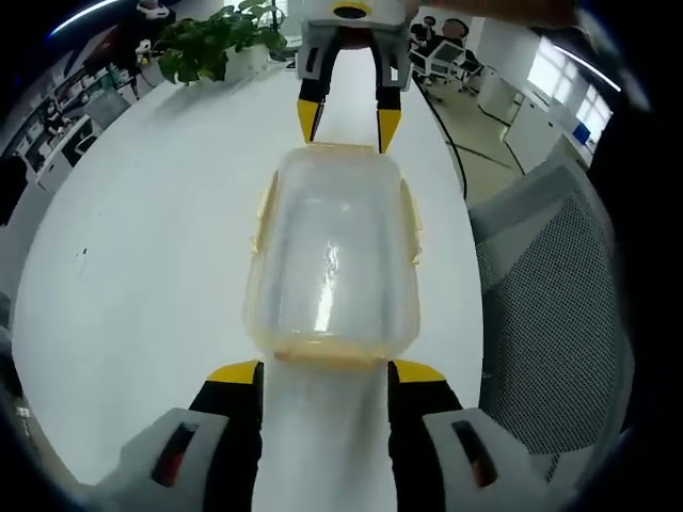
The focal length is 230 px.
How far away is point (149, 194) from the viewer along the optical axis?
0.263 m

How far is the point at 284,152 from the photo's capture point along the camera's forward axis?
0.984 ft

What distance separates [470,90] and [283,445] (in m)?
4.609

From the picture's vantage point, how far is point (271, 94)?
0.413 meters

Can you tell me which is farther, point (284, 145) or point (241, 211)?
point (284, 145)

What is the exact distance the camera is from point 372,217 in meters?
0.245

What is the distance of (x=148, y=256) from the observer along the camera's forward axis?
0.702 feet

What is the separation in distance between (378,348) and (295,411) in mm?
91

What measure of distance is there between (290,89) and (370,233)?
1.480ft

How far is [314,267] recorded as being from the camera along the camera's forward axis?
21.4 cm

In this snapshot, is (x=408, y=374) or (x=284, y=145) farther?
(x=284, y=145)

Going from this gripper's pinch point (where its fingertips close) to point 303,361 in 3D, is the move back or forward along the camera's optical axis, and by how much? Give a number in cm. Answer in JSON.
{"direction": "forward", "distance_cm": 5.3}

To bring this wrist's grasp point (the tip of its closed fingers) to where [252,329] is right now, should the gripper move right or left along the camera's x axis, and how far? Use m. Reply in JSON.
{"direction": "left", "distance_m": 0.072}

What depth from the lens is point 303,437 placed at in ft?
0.474

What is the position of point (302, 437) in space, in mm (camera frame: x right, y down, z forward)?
(-28, 151, 145)

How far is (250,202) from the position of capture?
0.831 feet

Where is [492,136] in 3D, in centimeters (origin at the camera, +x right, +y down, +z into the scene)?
(189.5, -148.0, 194.6)

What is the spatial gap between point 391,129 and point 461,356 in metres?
0.227

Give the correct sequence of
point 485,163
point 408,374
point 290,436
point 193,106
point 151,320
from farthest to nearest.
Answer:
1. point 485,163
2. point 193,106
3. point 151,320
4. point 290,436
5. point 408,374

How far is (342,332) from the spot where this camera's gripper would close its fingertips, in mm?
64

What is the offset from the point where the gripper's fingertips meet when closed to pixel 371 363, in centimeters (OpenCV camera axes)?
(3.3, 3.9, 5.3)

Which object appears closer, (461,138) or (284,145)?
(284,145)

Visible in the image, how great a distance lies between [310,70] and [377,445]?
0.339 meters

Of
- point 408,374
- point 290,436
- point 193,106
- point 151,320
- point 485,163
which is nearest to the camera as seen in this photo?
point 408,374

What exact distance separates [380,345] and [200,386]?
0.172 metres

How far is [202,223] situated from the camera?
0.238 m

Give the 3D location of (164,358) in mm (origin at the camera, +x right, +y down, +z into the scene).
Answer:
(-173, 102, 163)
